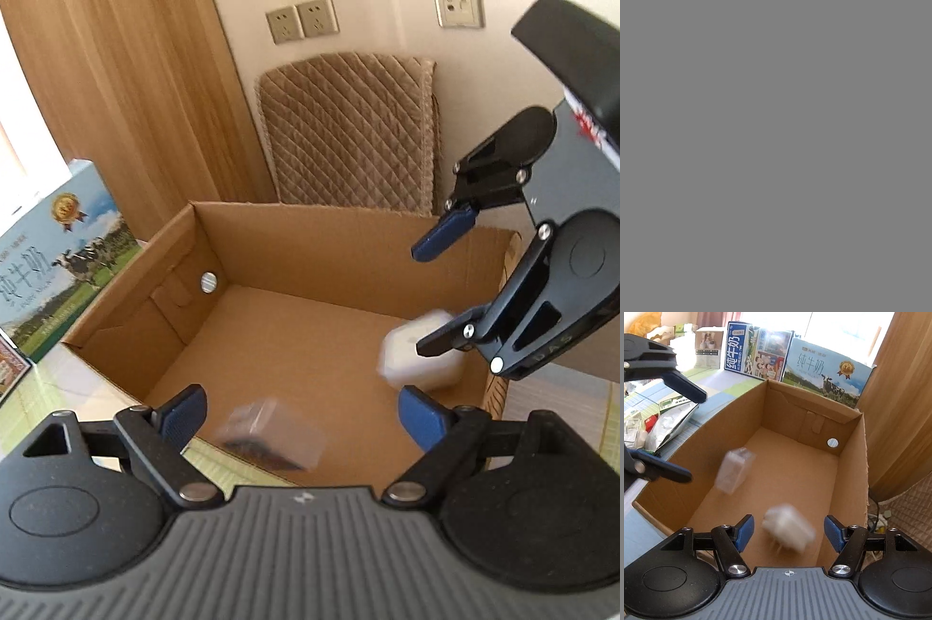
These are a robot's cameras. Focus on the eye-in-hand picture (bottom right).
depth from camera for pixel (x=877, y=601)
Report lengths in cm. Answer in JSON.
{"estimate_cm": 3.4}
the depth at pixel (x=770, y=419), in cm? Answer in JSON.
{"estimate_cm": 40.4}
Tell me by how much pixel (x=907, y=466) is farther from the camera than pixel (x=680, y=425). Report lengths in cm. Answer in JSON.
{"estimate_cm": 32.3}
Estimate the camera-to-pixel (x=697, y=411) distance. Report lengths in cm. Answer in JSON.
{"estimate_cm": 44.0}
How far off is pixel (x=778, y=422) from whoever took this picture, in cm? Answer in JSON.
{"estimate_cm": 40.2}
